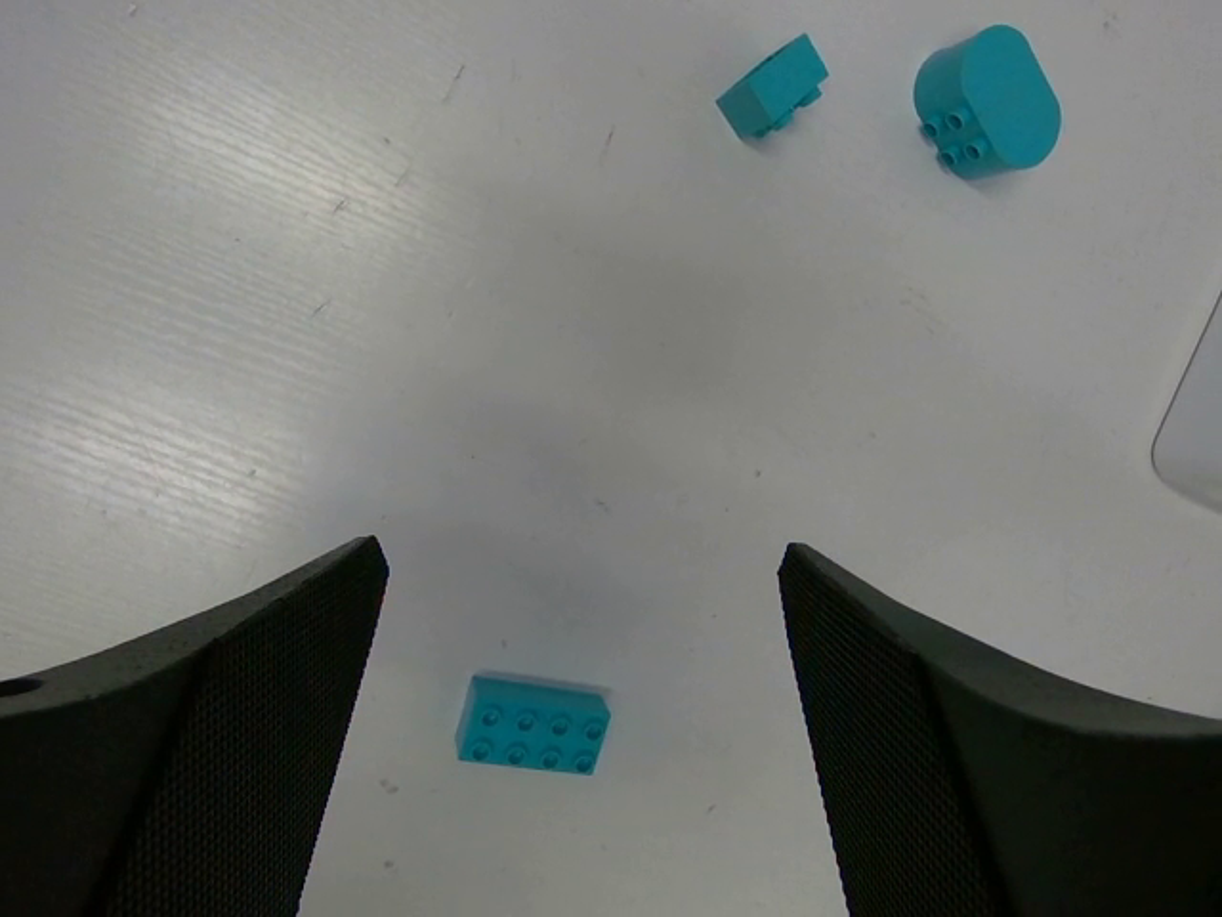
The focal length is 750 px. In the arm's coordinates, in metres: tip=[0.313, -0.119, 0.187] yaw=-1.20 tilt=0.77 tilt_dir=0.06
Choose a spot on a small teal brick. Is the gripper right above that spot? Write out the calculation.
Small teal brick: pixel (520, 725)
Where the gripper would land: (479, 442)
Error right in the picture ~ 0.014 m
Error up in the picture ~ -0.122 m
Picture right, in the arm's axes = (cos(yaw), sin(yaw)) = (cos(-1.20), sin(-1.20)) = (0.362, -0.932)
Picture up, in the arm's axes = (-sin(yaw), cos(yaw)) = (0.932, 0.362)
Move = error right * picture right + error up * picture up = 0.014 * (0.362, -0.932) + (-0.122) * (0.932, 0.362) = (-0.109, -0.057) m
New position = tip + move = (0.313, -0.119) + (-0.109, -0.057) = (0.204, -0.176) m
Distance to move = sqrt((-0.109)**2 + (-0.057)**2) = 0.123 m
Lined up (within 0.02 m)? 0.123 >= 0.02, so no
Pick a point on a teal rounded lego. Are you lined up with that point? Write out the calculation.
Teal rounded lego: pixel (986, 100)
Where the gripper would land: (479, 442)
Error right in the picture ~ 0.211 m
Error up in the picture ~ 0.145 m
Picture right, in the arm's axes = (cos(yaw), sin(yaw)) = (cos(-1.20), sin(-1.20)) = (0.362, -0.932)
Picture up, in the arm's axes = (-sin(yaw), cos(yaw)) = (0.932, 0.362)
Move = error right * picture right + error up * picture up = 0.211 * (0.362, -0.932) + 0.145 * (0.932, 0.362) = (0.212, -0.144) m
New position = tip + move = (0.313, -0.119) + (0.212, -0.144) = (0.525, -0.263) m
Distance to move = sqrt(0.212**2 + (-0.144)**2) = 0.256 m
Lined up (within 0.02 m)? 0.256 >= 0.02, so no
